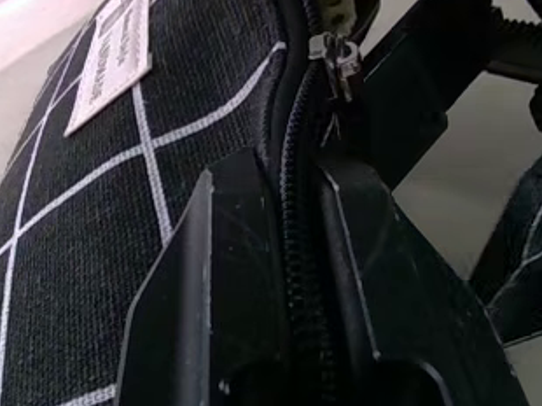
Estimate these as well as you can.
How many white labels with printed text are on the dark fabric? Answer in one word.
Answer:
One
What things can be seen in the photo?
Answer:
There is a dark fabric item with white lines, a zipper with a metal pull, a pale label and black gripper fingers.
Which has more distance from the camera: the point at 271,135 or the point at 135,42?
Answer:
The point at 135,42.
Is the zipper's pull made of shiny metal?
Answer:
Yes, the zipper pull looks like shiny metal.
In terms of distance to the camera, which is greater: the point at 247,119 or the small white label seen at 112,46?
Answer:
The small white label seen at 112,46.
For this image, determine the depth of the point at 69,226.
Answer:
127 millimetres.
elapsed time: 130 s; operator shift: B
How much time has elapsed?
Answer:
The elapsed time is 130 seconds.
